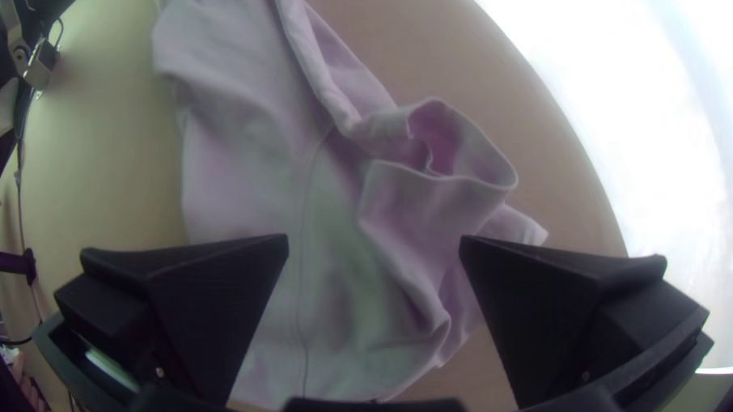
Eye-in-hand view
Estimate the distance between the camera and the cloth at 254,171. About 18.3 cm
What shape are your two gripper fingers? They are chunky and angular, with flat faces and wedge-like ends.
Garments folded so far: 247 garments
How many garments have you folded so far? 247 garments
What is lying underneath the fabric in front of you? The fabric is lying on top of a tan, smooth surface.
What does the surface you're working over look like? It is a plain, smooth, light tan surface, like a tabletop.
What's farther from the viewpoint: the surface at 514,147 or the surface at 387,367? The surface at 514,147
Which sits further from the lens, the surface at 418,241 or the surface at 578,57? The surface at 578,57
